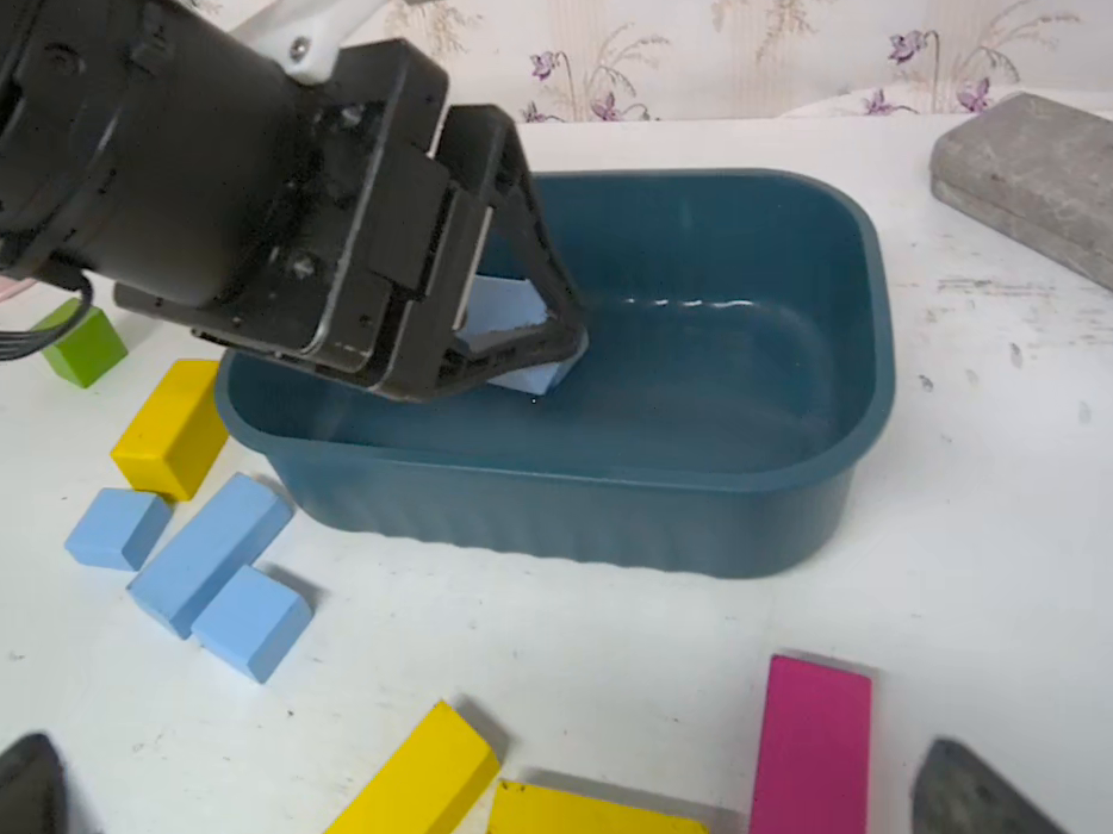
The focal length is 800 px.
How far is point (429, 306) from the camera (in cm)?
17.7
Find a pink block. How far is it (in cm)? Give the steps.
Position in the image: (809, 806)
Opposite edges: (755, 789), (866, 802)
Apparent span = sqrt((866 - 755)**2 + (802 - 789)**2) = 112 px
True span ~ 2.9 cm
Depth = focal length * true span / apparent span = 800 * 2.9 / 112 = 20.7 cm
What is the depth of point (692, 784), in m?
0.240
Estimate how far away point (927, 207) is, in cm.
41.7
